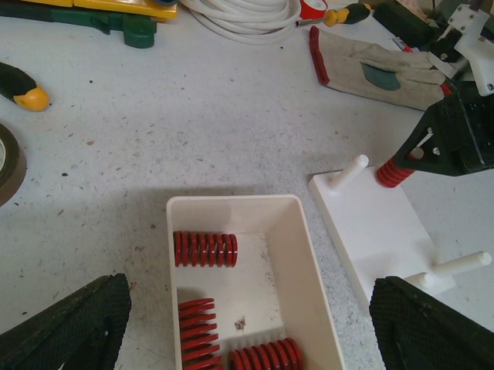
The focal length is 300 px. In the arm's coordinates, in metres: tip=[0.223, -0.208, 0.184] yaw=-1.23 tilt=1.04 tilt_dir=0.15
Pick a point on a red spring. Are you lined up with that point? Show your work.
Red spring: pixel (196, 248)
Spot straight below the gripper: (194, 339)
Gap right in the image ≈ -0.006 m
Gap up in the image ≈ 0.068 m
Image right, in the arm's axes = (cos(yaw), sin(yaw)) = (cos(-1.23), sin(-1.23)) = (0.334, -0.942)
Image up, in the arm's axes = (-sin(yaw), cos(yaw)) = (0.942, 0.334)
Move = gap right × image right + gap up × image up = -0.006 × (0.334, -0.942) + 0.068 × (0.942, 0.334) = (0.062, 0.028) m
New position = tip + move = (0.223, -0.208) + (0.062, 0.028) = (0.285, -0.180) m
Distance to move = √(0.062² + 0.028²) = 0.068 m
Lined up (within 0.02 m)? 0.068 ≥ 0.02, so no
